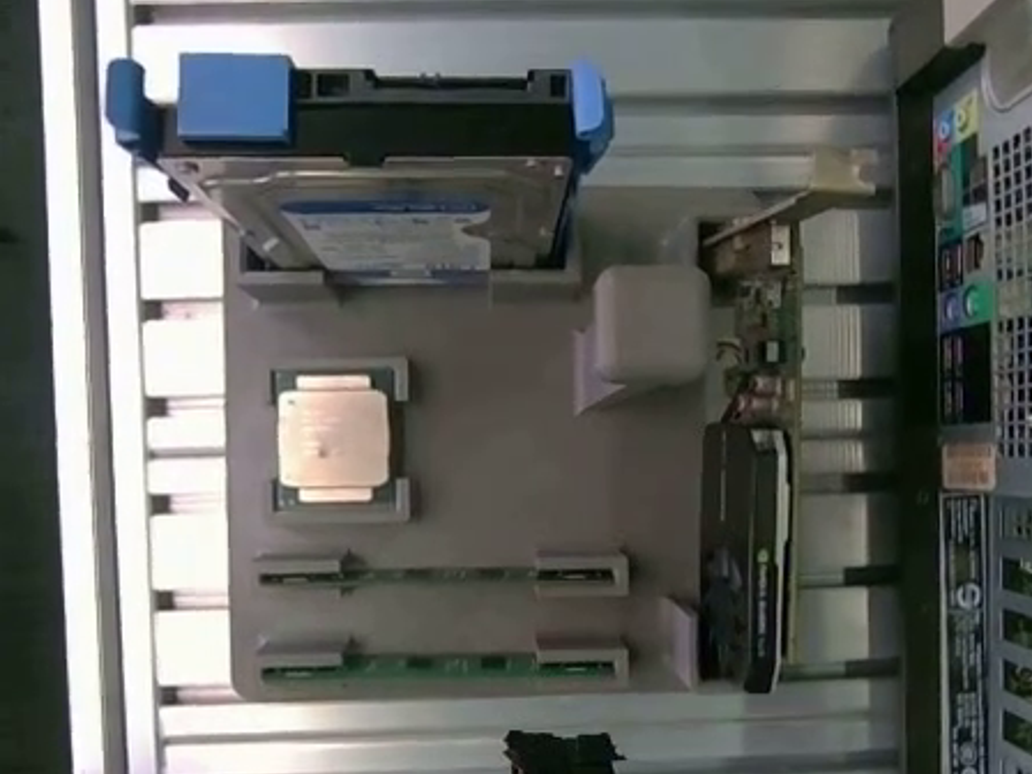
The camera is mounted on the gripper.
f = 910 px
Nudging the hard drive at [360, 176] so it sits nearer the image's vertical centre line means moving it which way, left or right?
right
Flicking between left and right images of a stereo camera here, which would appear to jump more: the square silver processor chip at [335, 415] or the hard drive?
the hard drive
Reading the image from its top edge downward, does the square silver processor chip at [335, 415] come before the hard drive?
no
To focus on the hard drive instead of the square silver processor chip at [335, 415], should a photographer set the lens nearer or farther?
nearer
